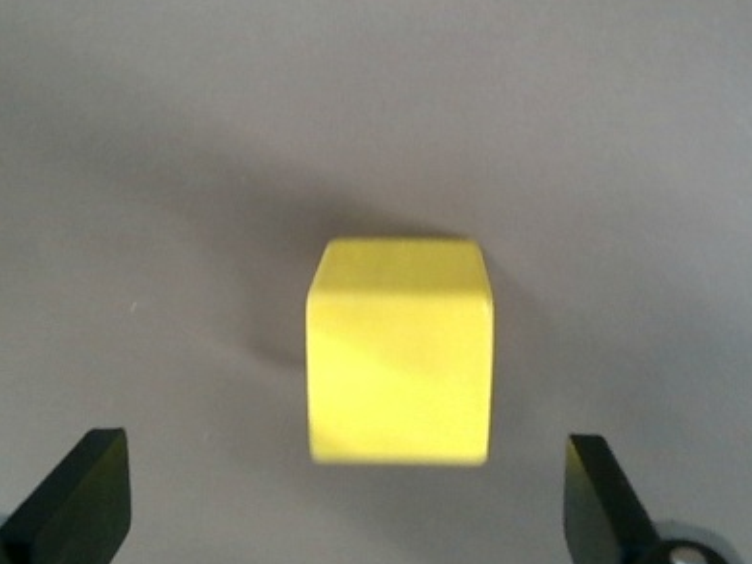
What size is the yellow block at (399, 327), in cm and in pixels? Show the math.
Physical size: about 6.4 cm
Edge pixels: (399, 239), (399, 462)
Size in the image = 462 - 239 = 223 px
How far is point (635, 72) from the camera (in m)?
0.23
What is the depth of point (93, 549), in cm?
13.3
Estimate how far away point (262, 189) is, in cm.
23.8
